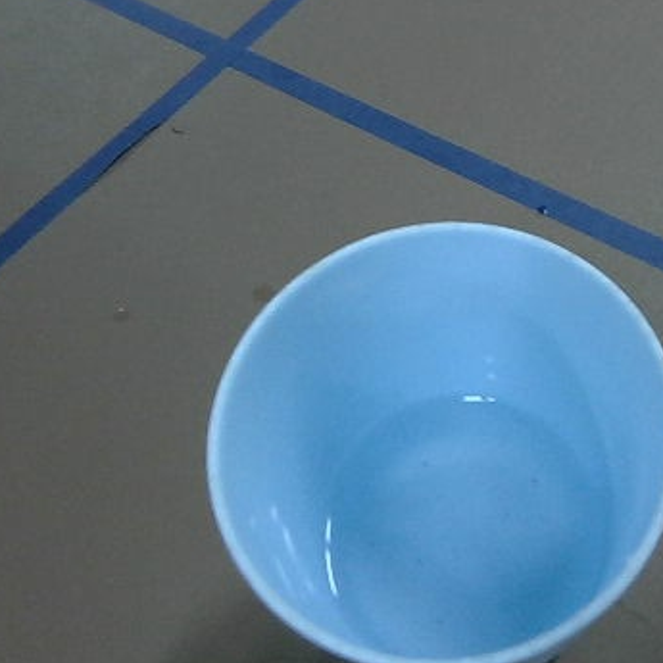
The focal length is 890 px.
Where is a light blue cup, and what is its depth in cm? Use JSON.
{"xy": [446, 437], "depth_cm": 21.2}
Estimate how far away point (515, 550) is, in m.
0.200
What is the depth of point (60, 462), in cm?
23.3
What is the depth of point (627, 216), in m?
0.268
